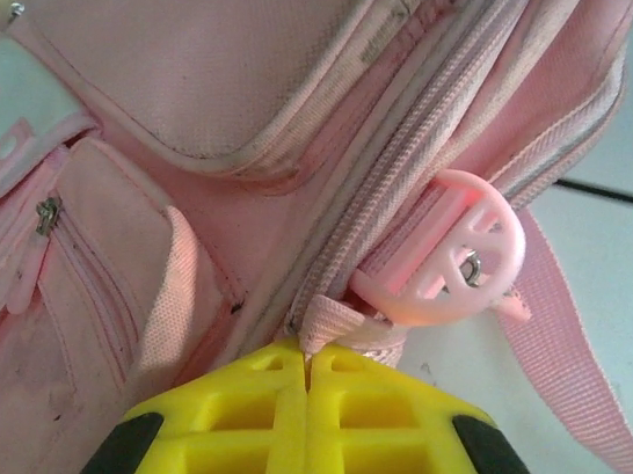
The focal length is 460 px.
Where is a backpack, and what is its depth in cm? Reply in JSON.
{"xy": [240, 133], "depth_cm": 12.2}
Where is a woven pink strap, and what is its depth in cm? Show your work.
Pixel: (551, 348)
Edge pixels: (528, 377), (589, 345)
Size in the image = sqrt((589 - 528)^2 + (377 - 345)^2) = 69 px
Actual size ≈ 2.0 cm
Depth = focal length * actual size / size in the image = 460 * 2.0 / 69 = 13.3 cm
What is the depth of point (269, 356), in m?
0.083
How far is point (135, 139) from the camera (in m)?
0.159
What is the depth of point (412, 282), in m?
0.086
